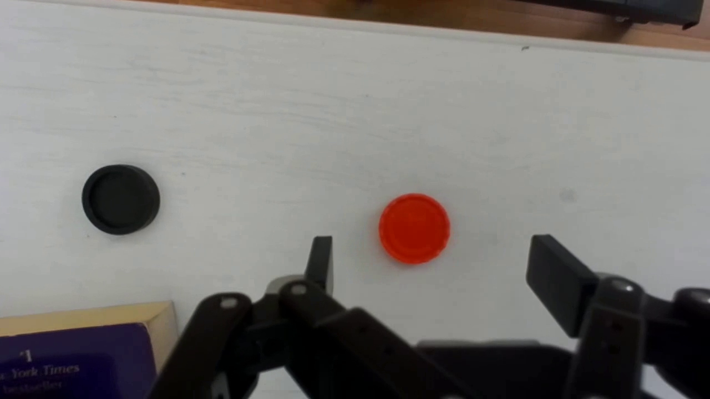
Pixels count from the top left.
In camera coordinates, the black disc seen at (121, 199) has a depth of 18.4 cm.
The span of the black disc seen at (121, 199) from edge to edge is 3.3 cm.
